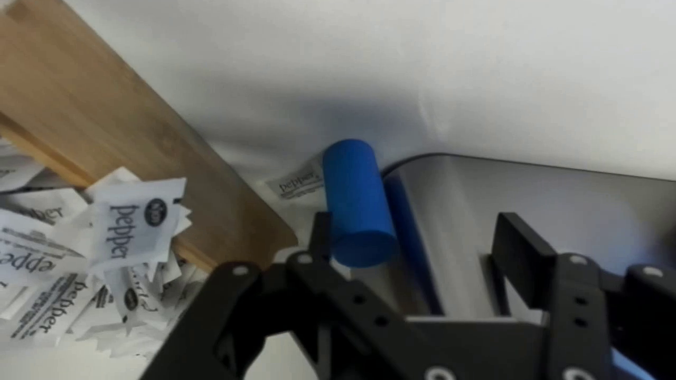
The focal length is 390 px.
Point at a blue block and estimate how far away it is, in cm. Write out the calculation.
Position in the image: (356, 200)
Edges: (327, 207), (386, 199)
Size in pixels = √((386 − 327)² + (207 − 199)²) = 60 px
True size ≈ 2.7 cm
Depth = focal length × true size / size in pixels = 390 × 2.7 / 60 = 17.6 cm
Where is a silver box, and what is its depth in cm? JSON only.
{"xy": [570, 195], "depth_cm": 21.9}
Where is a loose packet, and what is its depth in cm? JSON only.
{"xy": [297, 184], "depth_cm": 22.4}
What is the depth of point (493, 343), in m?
0.088
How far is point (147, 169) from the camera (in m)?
0.146
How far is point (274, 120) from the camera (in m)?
0.189
